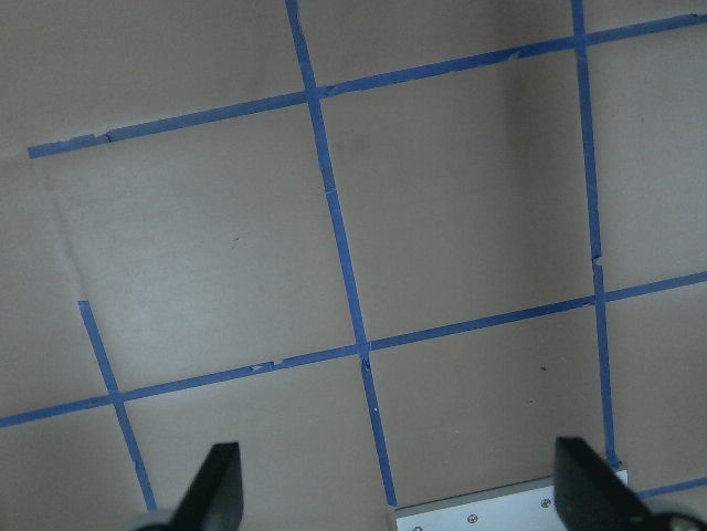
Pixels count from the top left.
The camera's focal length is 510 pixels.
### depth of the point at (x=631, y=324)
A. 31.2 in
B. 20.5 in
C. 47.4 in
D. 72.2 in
B

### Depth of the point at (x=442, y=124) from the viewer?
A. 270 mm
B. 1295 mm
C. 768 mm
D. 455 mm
D

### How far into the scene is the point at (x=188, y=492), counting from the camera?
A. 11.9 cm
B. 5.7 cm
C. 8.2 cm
A

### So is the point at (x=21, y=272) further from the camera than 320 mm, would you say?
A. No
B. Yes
B

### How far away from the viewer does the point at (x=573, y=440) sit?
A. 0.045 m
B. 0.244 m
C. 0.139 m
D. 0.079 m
C

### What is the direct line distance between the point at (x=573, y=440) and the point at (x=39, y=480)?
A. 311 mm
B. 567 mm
B

